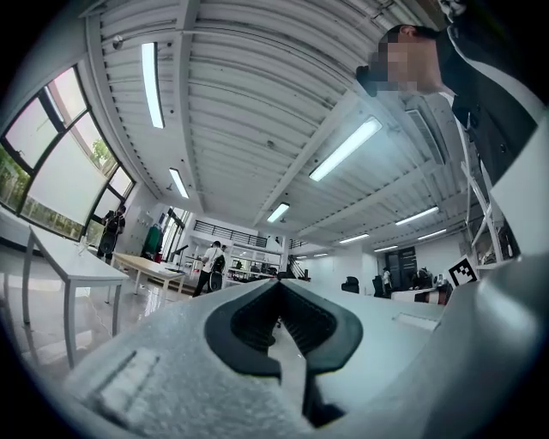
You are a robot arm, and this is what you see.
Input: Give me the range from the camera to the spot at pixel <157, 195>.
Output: Depth: 3.56m.
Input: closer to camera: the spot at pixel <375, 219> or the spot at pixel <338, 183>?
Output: The spot at pixel <338, 183> is nearer.
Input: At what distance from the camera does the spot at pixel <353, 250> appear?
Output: About 4.91m from the camera.
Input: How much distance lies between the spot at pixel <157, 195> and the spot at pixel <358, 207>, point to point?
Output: 6.19m or so.
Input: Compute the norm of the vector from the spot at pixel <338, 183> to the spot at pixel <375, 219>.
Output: roughly 2.28m
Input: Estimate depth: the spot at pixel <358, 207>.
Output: Somewhere near 2.85m.
